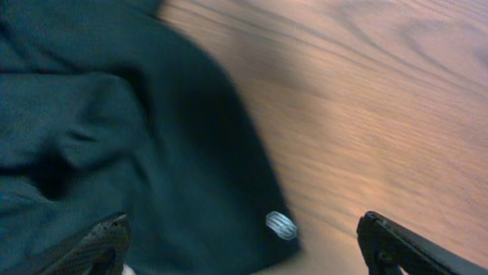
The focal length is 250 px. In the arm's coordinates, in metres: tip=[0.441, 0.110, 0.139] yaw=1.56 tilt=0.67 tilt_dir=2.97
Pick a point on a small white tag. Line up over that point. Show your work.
Small white tag: at (278, 222)
Going straight down, the gripper lands at: (226, 204)
Error right in the image ≈ 0.048 m
Error up in the image ≈ -0.015 m
Image right, in the arm's axes = (cos(yaw), sin(yaw)) = (cos(1.56), sin(1.56)) = (0.011, 1.000)
Image up, in the arm's axes = (-sin(yaw), cos(yaw)) = (-1.000, 0.011)
Move = error right × image right + error up × image up = 0.048 × (0.011, 1.000) + (-0.015) × (-1.000, 0.011) = (0.016, 0.048) m
Goal = tip + move = (0.441, 0.110) + (0.016, 0.048) = (0.457, 0.158) m
Distance to move = √(0.016² + 0.048²) = 0.051 m
Lined up to begin with (within 0.02 m)? 0.051 ≥ 0.02, so no
